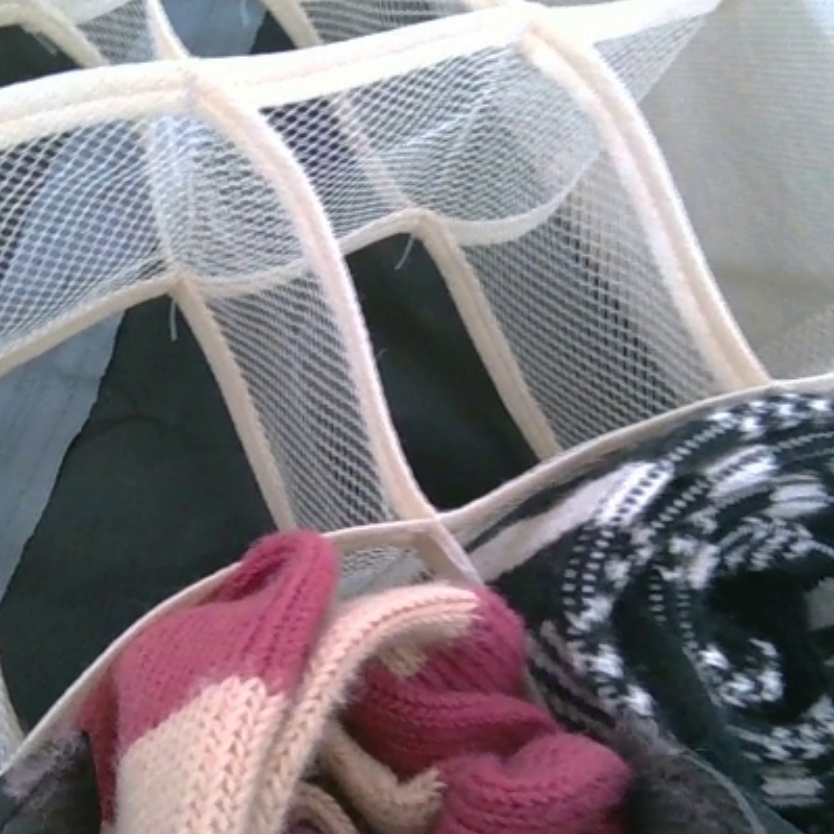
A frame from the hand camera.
**Does reaching the striped sock near x=787, y=593 mean moving the hand left or right? Answer in JSON.**
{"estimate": "right"}

**Please report the distance between the lens and the peach sock near x=411, y=780. Answer in centimetres. Round it. Answer in JSON.**
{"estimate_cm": 8}

**Along the approach vector, what's the offset from the TCP to the striped sock near x=787, y=593? Answer in centimetres. Round it. Answer in JSON.**
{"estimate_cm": 4}

